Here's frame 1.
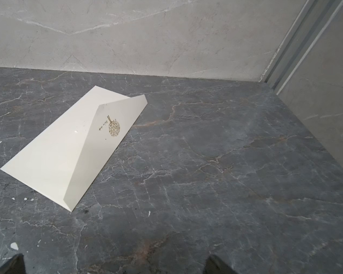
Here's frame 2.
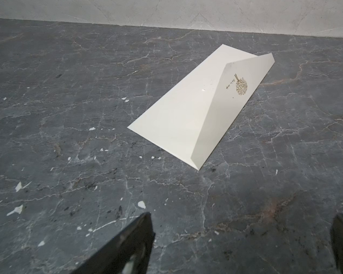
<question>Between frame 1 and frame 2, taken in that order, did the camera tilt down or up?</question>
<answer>Down.</answer>
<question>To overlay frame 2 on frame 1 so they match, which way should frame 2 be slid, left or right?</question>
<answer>Left.</answer>
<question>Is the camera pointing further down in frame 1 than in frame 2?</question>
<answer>No.</answer>
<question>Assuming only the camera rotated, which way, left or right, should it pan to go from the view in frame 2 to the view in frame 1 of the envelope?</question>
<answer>Right.</answer>
